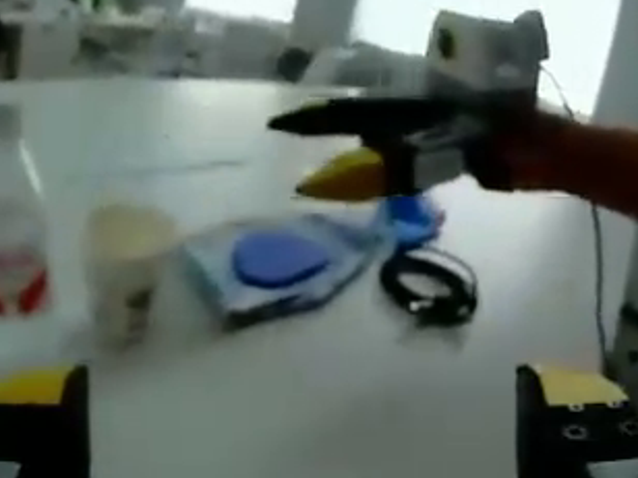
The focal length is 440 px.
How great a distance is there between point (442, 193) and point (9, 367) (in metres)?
0.694

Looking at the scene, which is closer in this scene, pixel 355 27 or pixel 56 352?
pixel 56 352

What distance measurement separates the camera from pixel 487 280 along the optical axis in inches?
19.62

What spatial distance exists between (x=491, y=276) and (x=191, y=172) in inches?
16.42

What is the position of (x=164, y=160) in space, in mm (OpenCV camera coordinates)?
(-222, -111, 599)

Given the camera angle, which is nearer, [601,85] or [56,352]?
[56,352]

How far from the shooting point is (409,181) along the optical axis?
24.4cm

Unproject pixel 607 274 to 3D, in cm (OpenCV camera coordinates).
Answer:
(45.8, 7.0, 58.9)

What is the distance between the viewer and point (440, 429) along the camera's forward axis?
11.14 inches

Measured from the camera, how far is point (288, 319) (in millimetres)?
360

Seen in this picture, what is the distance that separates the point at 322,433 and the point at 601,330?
37.2 cm

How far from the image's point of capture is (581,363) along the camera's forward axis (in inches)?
14.76

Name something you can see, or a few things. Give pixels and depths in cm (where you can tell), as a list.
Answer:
- clear water bottle (3, 243)
- blue packet (278, 259): 41.7 cm
- coiled black cable (427, 286)
- white table (282, 466): 23.3 cm
- pale paper cup (127, 272): 25.6 cm

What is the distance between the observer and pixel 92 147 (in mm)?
578

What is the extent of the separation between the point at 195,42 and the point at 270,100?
1.919 metres

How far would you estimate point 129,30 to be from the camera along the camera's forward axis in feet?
9.235

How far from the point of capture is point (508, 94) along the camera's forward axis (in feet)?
0.842

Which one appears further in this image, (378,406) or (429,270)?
(429,270)
